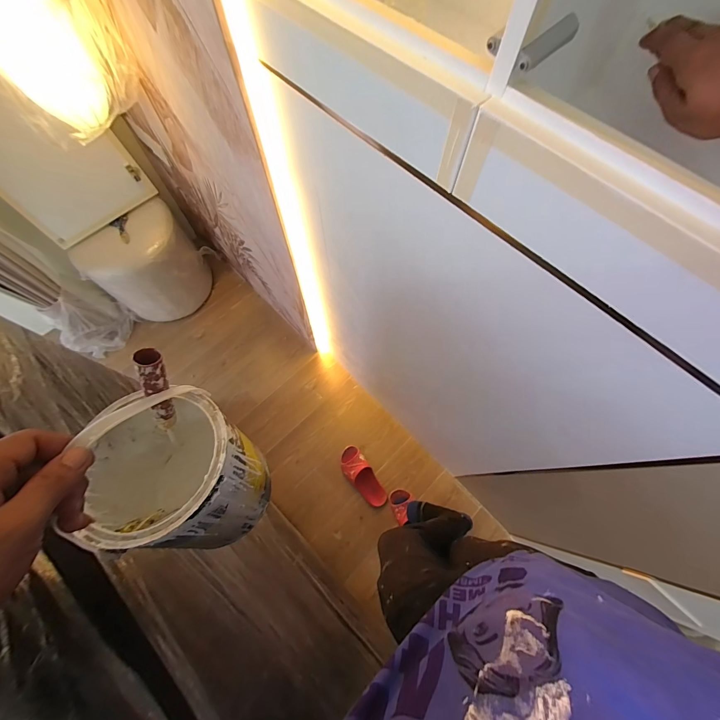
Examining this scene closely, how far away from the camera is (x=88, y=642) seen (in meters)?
0.310

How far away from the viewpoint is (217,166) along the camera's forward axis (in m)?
0.894

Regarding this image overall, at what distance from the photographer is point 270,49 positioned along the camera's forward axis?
1.654 feet

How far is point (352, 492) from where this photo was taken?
4.467ft

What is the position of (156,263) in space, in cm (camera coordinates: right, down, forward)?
(-86.5, -41.1, 136.2)

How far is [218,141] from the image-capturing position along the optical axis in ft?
2.516

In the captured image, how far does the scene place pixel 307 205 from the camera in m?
0.782

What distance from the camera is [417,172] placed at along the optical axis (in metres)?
0.432

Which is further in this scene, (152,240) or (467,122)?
(152,240)

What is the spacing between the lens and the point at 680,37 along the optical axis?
32.5cm

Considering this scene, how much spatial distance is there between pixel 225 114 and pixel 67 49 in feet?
1.291

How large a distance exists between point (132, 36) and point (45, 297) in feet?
3.438

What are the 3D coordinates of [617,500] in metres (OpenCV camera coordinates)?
(0.558, 0.304, 0.692)

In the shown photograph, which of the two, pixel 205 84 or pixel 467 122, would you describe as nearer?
pixel 467 122

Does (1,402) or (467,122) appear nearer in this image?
(467,122)

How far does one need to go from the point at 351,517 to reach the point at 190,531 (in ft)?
3.699

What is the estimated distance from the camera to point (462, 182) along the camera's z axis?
0.387m

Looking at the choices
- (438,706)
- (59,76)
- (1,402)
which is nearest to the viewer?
(438,706)

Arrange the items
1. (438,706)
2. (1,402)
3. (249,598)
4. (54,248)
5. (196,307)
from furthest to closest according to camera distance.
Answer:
(196,307)
(54,248)
(249,598)
(1,402)
(438,706)

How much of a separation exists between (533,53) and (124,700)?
697mm

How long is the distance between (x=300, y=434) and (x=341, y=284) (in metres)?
0.804

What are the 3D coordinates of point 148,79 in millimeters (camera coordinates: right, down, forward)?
(-548, -725, 827)

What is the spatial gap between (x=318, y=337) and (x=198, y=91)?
3.129 feet
